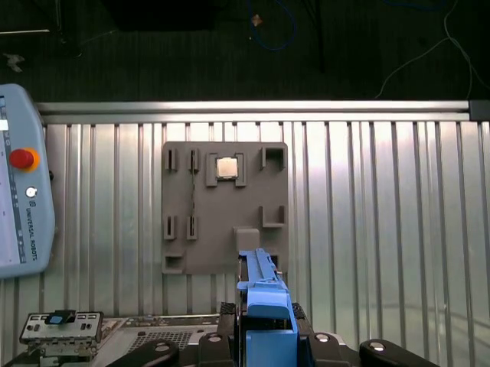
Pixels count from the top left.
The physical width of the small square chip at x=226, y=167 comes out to 33 millimeters.
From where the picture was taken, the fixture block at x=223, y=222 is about 496 millimeters away.
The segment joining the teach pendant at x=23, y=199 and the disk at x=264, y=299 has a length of 481 millimeters.
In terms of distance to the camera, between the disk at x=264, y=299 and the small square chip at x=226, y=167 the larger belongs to the small square chip.
